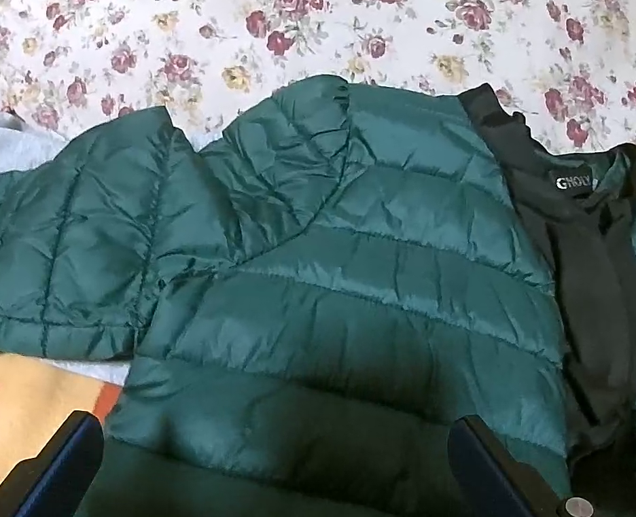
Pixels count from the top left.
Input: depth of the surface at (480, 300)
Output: Approximately 0.207 metres.
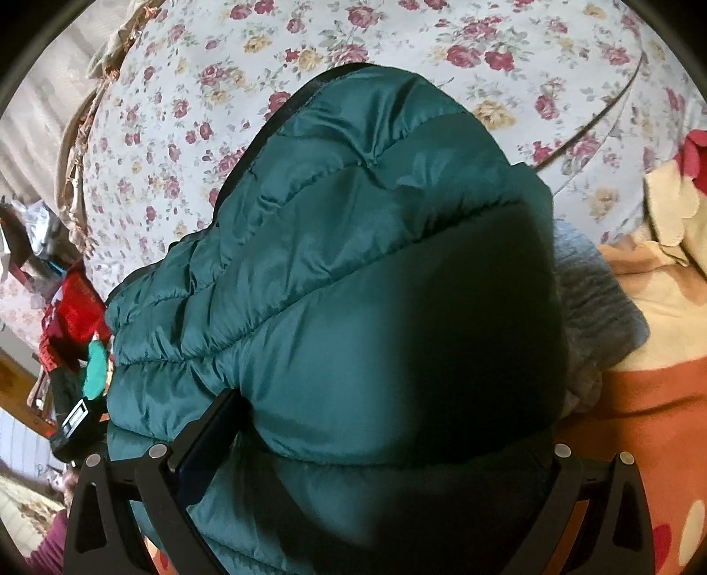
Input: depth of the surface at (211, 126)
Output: Approximately 0.199 metres.
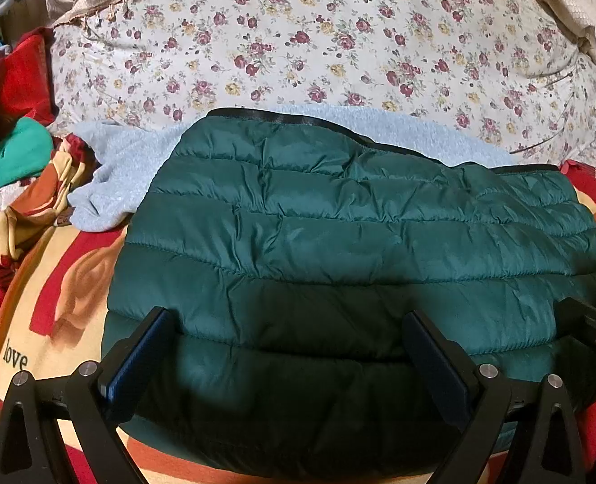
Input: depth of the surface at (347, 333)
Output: Approximately 0.111 metres.
